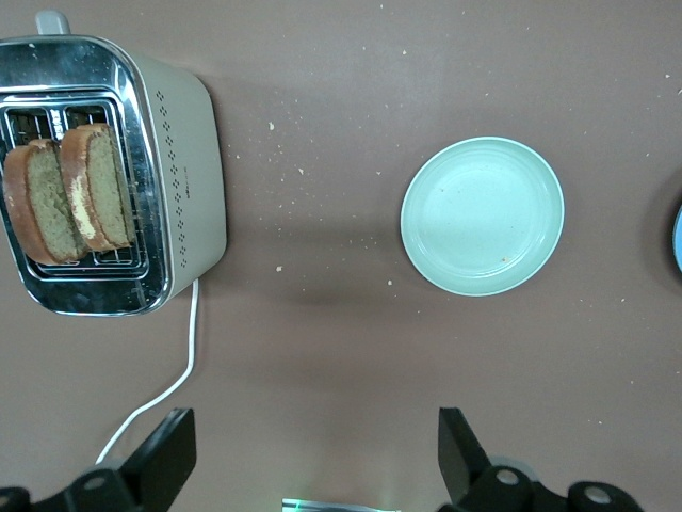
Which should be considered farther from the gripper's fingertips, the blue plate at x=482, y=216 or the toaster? blue plate
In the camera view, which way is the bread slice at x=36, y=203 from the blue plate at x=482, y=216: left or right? left
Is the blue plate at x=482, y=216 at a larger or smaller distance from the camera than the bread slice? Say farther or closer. farther
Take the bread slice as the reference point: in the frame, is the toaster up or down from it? up
